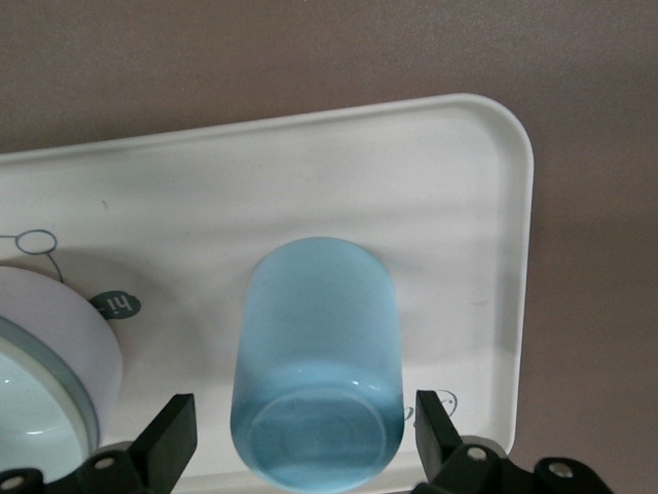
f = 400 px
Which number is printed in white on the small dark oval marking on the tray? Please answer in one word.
14
What lateral offset separates the spot near [49, 383] from the gripper's fingertips? Measure in centimeters. Leave out the unit. Count left as positive.
+9.2
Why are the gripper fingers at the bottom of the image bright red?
The gripper fingers are black, not bright red.
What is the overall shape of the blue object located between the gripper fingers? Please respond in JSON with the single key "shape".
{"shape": "cylindrical"}
